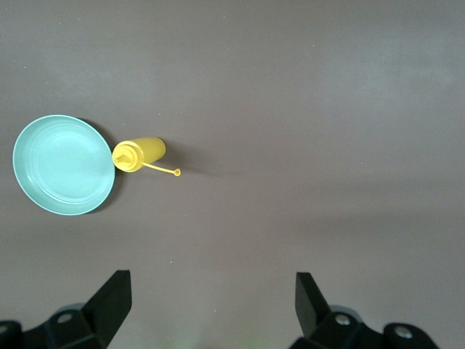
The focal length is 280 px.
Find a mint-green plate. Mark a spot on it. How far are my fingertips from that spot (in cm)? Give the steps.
Where the fingertips would meet: pixel (215, 278), depth ≈ 16.4 cm
Mint-green plate: pixel (63, 167), depth ≈ 56.4 cm
Ahead = object depth − fingertip depth = 56.4 − 16.4 = 40.0 cm
Right of the fingertips ≈ -33.4 cm
Down from the fingertips ≈ -7.6 cm
Distance = √(ahead² + right² + down²) = √(40.0² + (-33.4)² + (-7.6)²) = 52.7 cm
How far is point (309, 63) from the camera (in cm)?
52.3
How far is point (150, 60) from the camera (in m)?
0.525
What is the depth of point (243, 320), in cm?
63.4
